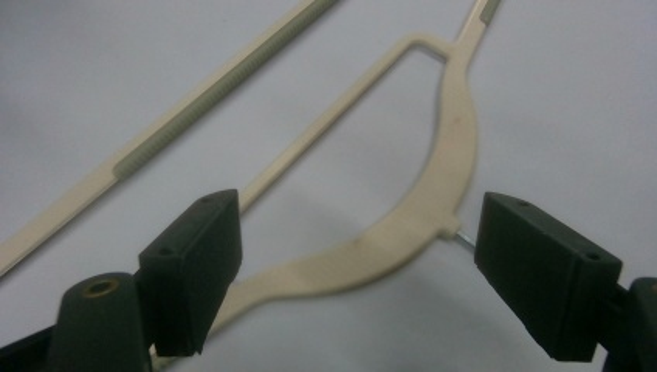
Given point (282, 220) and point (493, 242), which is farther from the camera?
point (282, 220)

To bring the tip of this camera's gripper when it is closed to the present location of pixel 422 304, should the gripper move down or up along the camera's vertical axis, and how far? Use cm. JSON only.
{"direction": "down", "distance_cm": 3.7}

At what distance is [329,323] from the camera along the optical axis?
0.12 meters

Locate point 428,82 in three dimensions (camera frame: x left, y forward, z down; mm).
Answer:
(-48, 161, -49)

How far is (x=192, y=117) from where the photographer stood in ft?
0.53

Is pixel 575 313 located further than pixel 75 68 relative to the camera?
No

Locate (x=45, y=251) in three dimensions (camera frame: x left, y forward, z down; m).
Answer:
(0.118, 0.140, 0.028)

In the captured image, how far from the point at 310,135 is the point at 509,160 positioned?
0.09 meters

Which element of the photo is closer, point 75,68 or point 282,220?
point 282,220

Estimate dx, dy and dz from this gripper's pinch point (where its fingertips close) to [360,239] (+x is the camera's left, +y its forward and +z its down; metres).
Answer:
(-0.004, 0.019, 0.014)

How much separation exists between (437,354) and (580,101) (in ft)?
0.42

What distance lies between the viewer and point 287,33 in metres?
0.18

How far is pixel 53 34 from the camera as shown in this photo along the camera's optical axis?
7.58 inches

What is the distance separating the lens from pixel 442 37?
172mm

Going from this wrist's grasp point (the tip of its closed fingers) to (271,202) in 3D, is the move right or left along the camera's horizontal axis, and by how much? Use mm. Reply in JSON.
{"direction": "left", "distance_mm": 32}

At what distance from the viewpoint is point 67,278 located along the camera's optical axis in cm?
13.5

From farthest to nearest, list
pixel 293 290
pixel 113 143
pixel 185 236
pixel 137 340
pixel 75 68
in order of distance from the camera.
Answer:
pixel 75 68
pixel 113 143
pixel 293 290
pixel 185 236
pixel 137 340

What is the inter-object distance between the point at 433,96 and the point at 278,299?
4.46 inches

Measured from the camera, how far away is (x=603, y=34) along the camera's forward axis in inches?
6.56

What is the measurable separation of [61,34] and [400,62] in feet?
0.63

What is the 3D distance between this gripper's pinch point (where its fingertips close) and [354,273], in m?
0.03

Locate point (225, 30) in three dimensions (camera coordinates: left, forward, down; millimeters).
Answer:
(56, 184, -86)

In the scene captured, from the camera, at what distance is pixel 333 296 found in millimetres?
125

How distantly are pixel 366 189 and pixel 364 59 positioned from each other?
7.1 cm

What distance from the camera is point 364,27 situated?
17.9 cm

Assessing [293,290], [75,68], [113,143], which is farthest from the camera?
[75,68]

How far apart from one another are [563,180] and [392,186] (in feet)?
0.23
